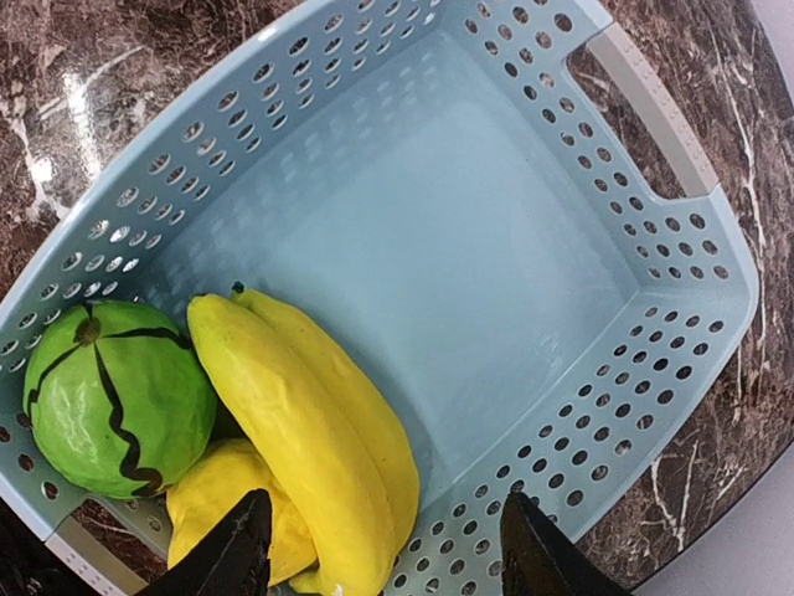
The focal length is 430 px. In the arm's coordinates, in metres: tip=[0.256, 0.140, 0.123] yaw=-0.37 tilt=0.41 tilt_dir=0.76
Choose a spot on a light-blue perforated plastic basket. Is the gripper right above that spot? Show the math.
Light-blue perforated plastic basket: at (401, 167)
Spot straight below the gripper: (356, 420)
Gap right in the picture ≈ 0.027 m
Gap up in the picture ≈ 0.107 m
Picture right, in the arm's axes = (cos(yaw), sin(yaw)) = (cos(-0.37), sin(-0.37)) = (0.932, -0.362)
Picture up, in the arm's axes = (-sin(yaw), cos(yaw)) = (0.362, 0.932)
Move = gap right × picture right + gap up × picture up = 0.027 × (0.932, -0.362) + 0.107 × (0.362, 0.932) = (0.064, 0.090) m
Goal = tip + move = (0.256, 0.140) + (0.064, 0.090) = (0.320, 0.230) m
Length of the move = √(0.064² + 0.090²) = 0.110 m
Lined up (within 0.02 m)? 0.110 ≥ 0.02, so no
